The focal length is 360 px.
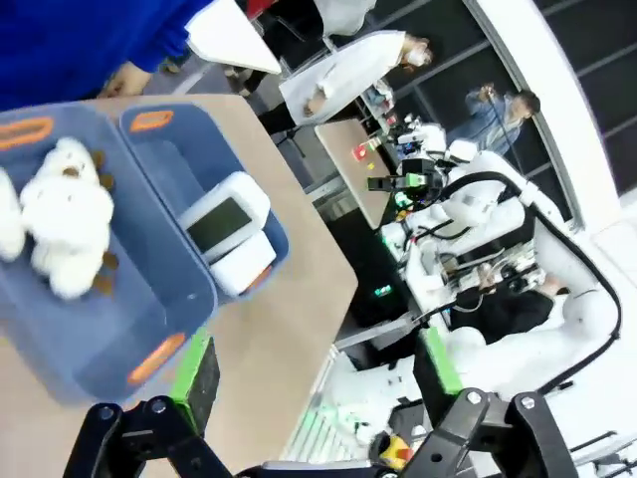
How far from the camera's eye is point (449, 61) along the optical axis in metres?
3.78

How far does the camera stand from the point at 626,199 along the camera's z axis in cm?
315.6

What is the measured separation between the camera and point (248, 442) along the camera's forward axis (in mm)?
429

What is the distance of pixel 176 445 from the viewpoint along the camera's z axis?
0.264 ft

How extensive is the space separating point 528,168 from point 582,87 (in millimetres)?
1239

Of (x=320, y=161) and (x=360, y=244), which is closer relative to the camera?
(x=360, y=244)

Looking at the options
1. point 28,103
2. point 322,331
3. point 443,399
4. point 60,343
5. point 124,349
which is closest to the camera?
point 443,399

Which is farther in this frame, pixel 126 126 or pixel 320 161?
pixel 320 161

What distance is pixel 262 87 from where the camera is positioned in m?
3.38

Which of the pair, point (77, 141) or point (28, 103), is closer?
point (77, 141)

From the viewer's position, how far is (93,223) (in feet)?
0.94

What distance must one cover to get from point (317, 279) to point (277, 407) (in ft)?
1.12

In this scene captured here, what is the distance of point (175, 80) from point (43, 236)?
2233mm

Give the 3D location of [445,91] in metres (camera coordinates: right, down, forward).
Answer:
(1.552, -1.865, 3.953)

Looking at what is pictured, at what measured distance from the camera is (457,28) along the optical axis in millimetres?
3585

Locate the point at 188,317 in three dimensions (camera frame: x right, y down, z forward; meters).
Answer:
(-0.144, 0.081, 0.381)

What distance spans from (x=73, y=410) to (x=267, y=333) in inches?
13.63

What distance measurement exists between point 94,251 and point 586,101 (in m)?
4.58

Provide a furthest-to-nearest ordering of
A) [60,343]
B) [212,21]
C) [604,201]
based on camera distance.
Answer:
[604,201]
[212,21]
[60,343]

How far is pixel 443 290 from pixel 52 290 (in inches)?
82.26

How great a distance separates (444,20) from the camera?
3607 millimetres

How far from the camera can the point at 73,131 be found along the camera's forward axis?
1.084 ft

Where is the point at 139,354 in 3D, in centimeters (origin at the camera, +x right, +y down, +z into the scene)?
(-19.6, 12.1, 35.3)
